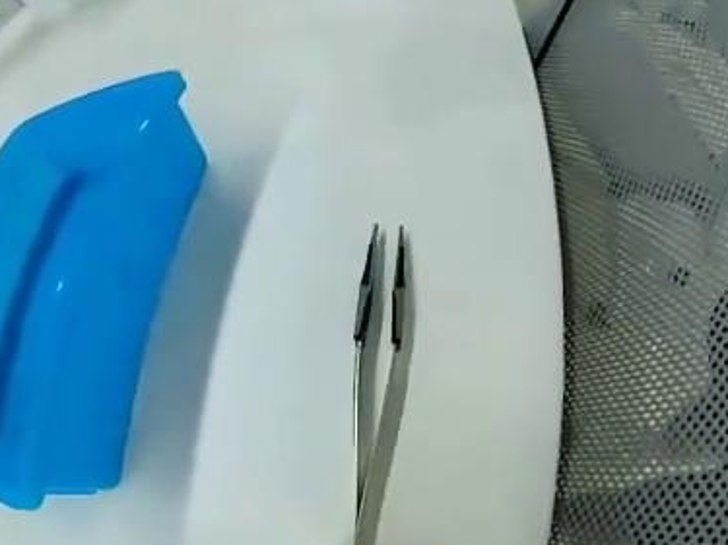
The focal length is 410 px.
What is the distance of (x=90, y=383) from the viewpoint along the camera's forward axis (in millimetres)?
112

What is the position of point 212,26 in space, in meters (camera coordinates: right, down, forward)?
(-0.114, -0.201, 0.264)

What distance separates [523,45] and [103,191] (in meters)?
0.26

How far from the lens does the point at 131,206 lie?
0.13 meters

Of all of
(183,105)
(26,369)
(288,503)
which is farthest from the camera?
(183,105)

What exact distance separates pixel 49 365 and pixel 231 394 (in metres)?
0.07

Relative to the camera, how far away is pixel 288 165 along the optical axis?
18.1 centimetres

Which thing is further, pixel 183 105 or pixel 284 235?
pixel 183 105

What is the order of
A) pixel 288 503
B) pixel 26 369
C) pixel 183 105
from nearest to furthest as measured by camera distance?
pixel 288 503
pixel 26 369
pixel 183 105

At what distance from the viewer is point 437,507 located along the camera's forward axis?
113mm

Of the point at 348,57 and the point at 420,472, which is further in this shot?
the point at 348,57

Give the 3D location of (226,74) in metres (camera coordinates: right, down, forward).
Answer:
(-0.083, -0.128, 0.225)

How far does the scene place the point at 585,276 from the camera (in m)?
0.16

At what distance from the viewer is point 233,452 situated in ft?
0.41

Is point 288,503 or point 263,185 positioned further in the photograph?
point 263,185

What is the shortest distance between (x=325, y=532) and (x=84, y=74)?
390 millimetres

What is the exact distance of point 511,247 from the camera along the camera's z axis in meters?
0.15

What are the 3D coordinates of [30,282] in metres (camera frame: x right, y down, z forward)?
(-0.177, -0.006, 0.166)

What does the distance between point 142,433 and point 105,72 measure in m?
0.30

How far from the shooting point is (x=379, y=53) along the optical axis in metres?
0.22

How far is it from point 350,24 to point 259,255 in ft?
0.60

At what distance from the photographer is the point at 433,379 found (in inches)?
5.22

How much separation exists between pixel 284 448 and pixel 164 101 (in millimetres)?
141
